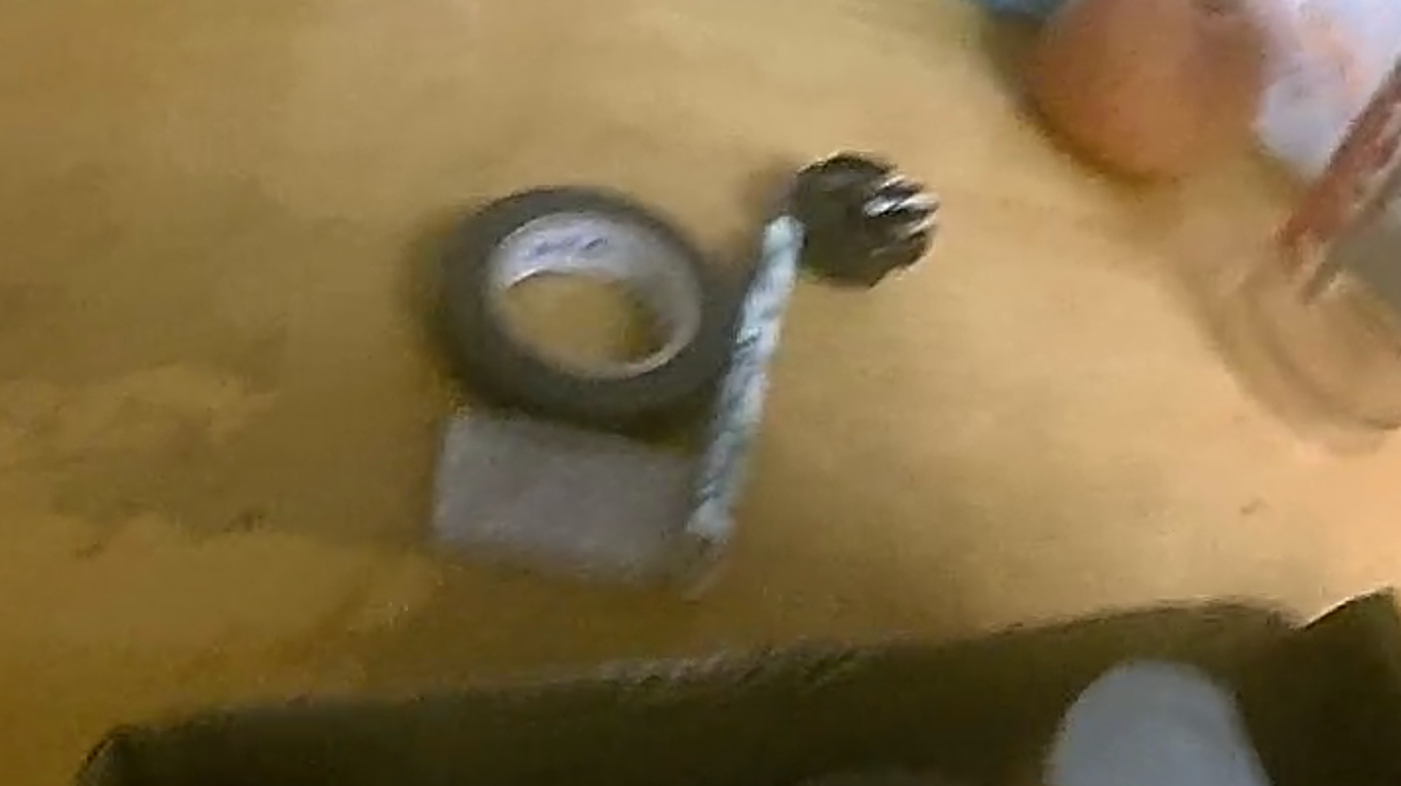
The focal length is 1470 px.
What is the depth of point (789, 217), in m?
0.404
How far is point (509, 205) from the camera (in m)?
0.370
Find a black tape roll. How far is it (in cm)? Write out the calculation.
Position in the image: (533, 235)
Edge pixels: (438, 279), (731, 333)
Span in the image = √((731 - 438)² + (333 - 279)²) = 298 px
Actual span ≈ 7.4 cm
Depth = focal length × actual span / span in the image = 1470 × 7.4 / 298 = 36.5 cm
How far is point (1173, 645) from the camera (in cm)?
28.3
